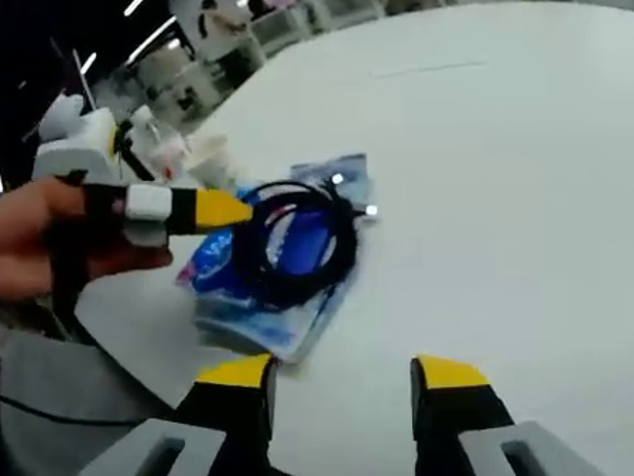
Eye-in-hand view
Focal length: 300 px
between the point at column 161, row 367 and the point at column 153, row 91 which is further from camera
The point at column 153, row 91.
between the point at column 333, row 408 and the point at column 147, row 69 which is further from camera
The point at column 147, row 69.
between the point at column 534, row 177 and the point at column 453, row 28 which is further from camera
The point at column 453, row 28.
